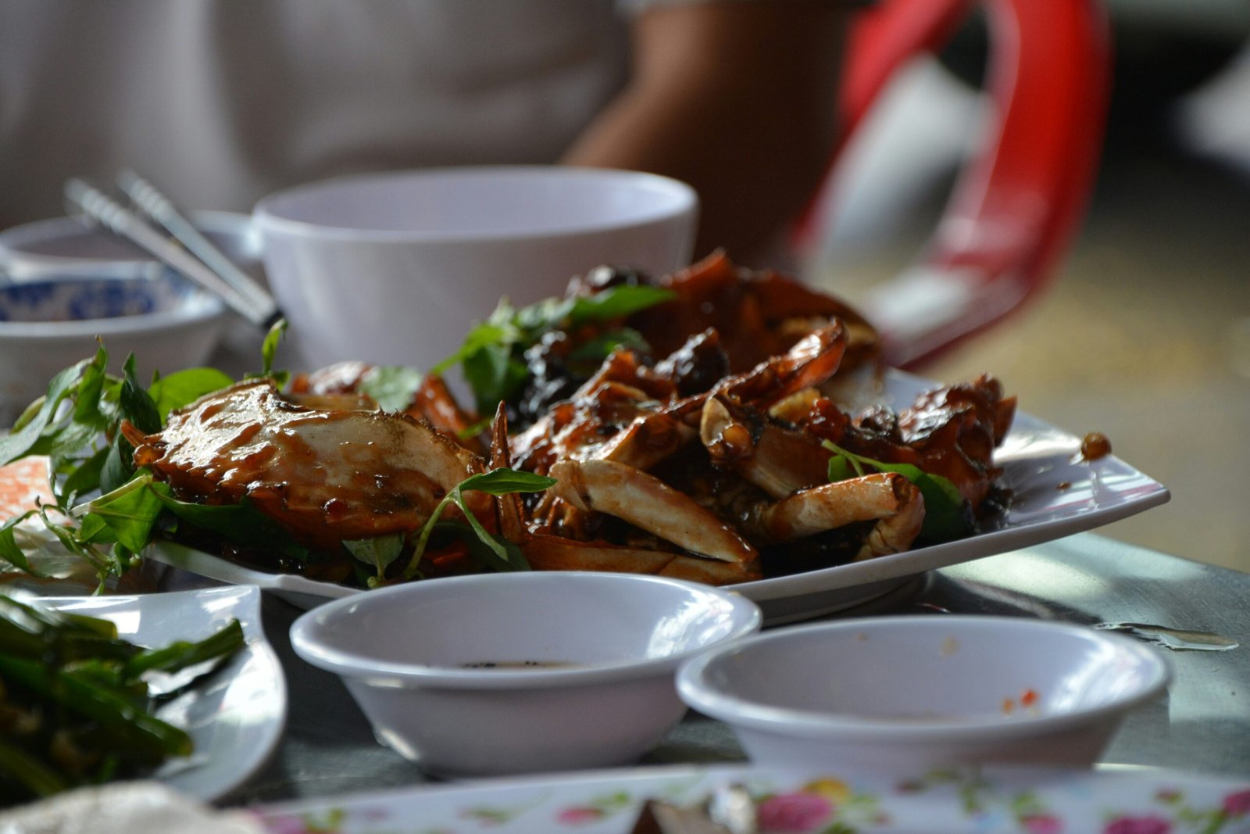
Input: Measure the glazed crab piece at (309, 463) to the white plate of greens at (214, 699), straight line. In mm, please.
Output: 80 mm.
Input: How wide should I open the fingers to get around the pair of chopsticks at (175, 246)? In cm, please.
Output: 2 cm.
